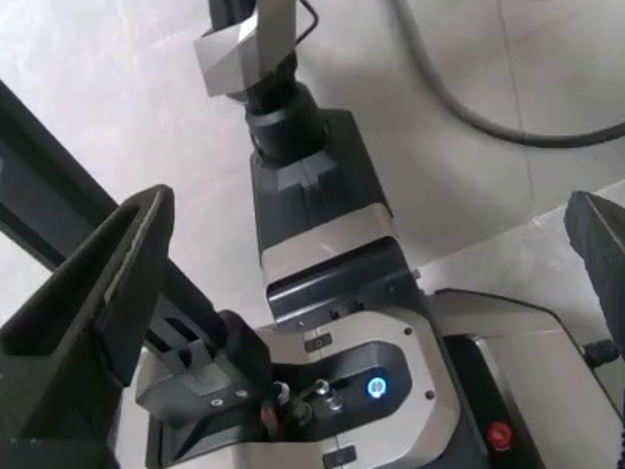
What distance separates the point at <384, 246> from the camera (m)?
0.58

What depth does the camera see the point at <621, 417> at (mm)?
643

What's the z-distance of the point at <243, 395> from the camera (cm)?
48

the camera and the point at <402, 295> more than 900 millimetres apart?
no

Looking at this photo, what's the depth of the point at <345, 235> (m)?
0.60

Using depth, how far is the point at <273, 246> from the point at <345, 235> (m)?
0.10

